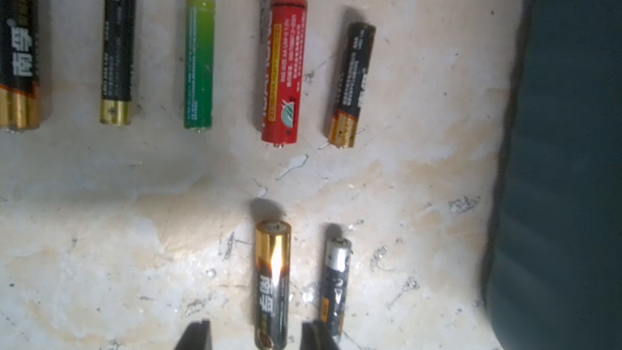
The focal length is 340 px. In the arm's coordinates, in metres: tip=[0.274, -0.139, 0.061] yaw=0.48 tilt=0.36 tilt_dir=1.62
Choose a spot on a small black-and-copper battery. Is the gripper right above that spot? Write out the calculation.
Small black-and-copper battery: at (272, 230)
Where the gripper would land: (247, 255)
Offset right in the image ≈ 0.008 m
Offset up in the image ≈ 0.013 m
Image right, in the arm's axes = (cos(yaw), sin(yaw)) = (cos(0.48), sin(0.48)) = (0.887, 0.462)
Image up, in the arm's axes = (-sin(yaw), cos(yaw)) = (-0.462, 0.887)
Move = offset right × image right + offset up × image up = 0.008 × (0.887, 0.462) + 0.013 × (-0.462, 0.887) = (0.001, 0.015) m
New position = tip + move = (0.274, -0.139) + (0.001, 0.015) = (0.275, -0.124) m
Length of the move = √(0.001² + 0.015²) = 0.015 m
Lined up (within 0.02 m)? 0.015 < 0.02, so yes
